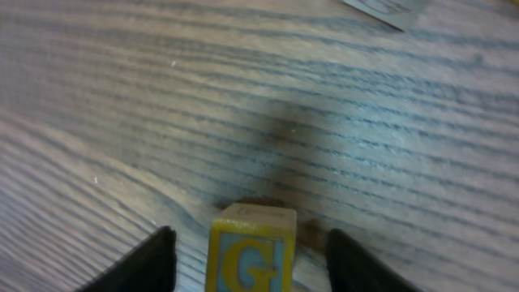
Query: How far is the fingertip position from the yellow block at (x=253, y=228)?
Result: 0.9 centimetres
